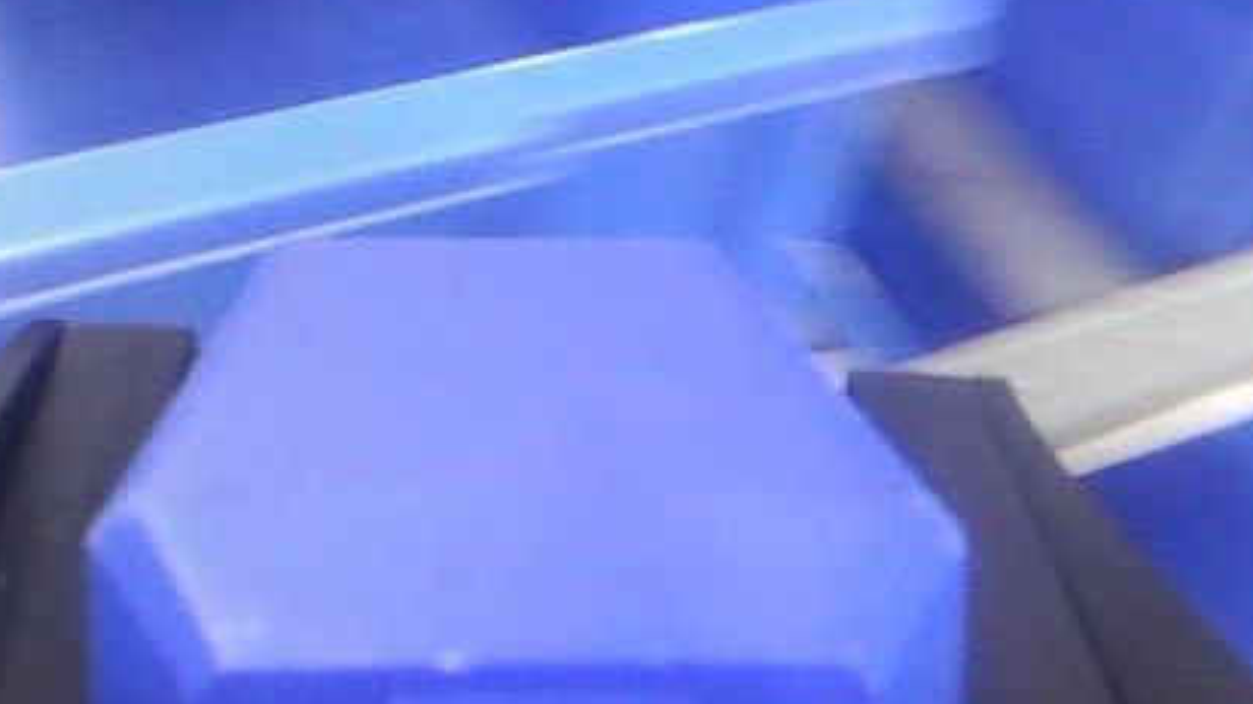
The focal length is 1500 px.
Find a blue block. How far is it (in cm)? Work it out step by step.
Location: (507, 565)
Opposite edges: (92, 586), (958, 586)
Size in the image = 958 - 92 = 866 px
Actual size: about 4.3 cm
Depth = focal length * actual size / size in the image = 1500 * 4.3 / 866 = 7.4 cm
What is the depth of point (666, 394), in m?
0.091
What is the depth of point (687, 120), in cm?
31.8
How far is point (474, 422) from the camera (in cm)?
8.7
